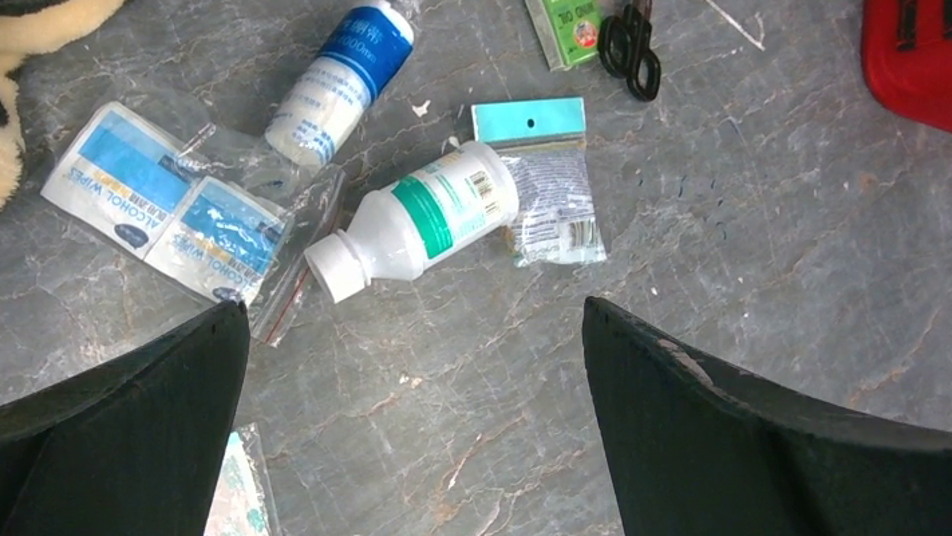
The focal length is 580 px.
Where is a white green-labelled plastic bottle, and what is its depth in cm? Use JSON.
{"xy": [447, 204], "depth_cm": 26.2}
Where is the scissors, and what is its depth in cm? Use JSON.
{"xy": [629, 60], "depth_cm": 33.2}
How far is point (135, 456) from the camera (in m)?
0.09
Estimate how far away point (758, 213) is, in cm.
38.9
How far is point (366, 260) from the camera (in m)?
0.26
